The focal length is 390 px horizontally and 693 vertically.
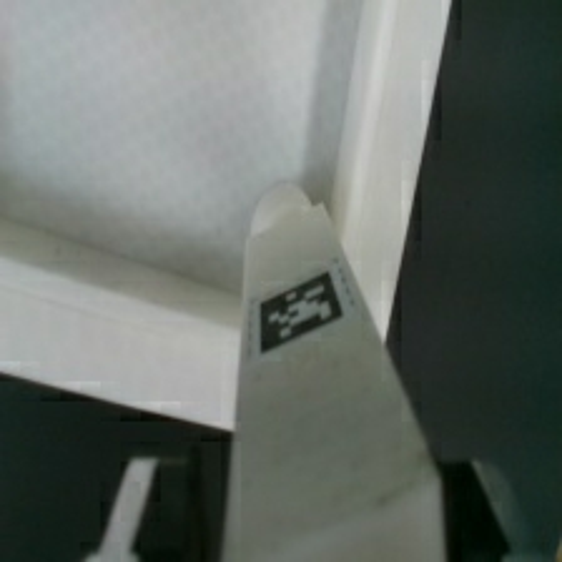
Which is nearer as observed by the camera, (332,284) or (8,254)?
(332,284)

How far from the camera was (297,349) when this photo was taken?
0.087 metres

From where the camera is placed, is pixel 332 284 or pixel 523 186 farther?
pixel 523 186

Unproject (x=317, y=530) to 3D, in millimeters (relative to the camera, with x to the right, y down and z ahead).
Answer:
(5, 24, 67)

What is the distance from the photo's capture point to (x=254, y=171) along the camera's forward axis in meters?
0.184

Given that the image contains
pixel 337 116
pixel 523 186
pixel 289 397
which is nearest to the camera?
pixel 289 397

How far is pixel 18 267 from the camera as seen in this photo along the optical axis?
0.506ft

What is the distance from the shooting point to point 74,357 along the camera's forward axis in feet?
0.533

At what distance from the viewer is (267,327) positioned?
0.103 m

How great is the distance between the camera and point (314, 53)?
17.7 cm

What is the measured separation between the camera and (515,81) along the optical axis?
19.5cm

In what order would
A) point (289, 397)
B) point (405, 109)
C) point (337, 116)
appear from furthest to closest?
1. point (337, 116)
2. point (405, 109)
3. point (289, 397)

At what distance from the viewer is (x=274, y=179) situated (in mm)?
185

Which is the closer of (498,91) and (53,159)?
(53,159)

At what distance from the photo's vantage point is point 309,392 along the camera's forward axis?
7.7 cm

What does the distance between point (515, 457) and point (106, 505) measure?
23.3 centimetres

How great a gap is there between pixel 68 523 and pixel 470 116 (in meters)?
0.233

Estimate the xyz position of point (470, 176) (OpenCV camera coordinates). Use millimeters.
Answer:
(94, -28, 201)

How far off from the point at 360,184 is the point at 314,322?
82 mm

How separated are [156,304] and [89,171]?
0.152 feet

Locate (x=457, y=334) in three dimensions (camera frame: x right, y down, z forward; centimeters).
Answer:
(9.4, 1.8, 21.7)

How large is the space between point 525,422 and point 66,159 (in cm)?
25.6

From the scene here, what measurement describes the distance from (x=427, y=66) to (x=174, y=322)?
120 millimetres
